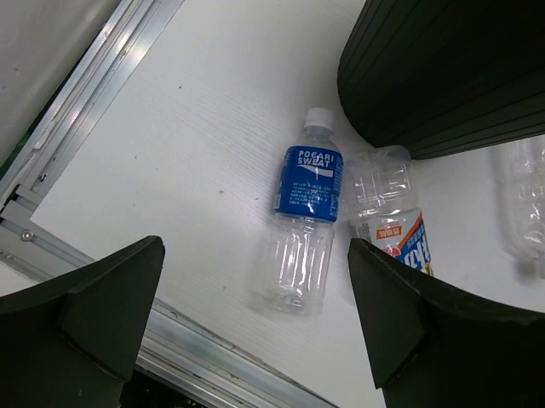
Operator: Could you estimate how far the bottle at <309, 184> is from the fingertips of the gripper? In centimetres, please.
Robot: 17.9 centimeters
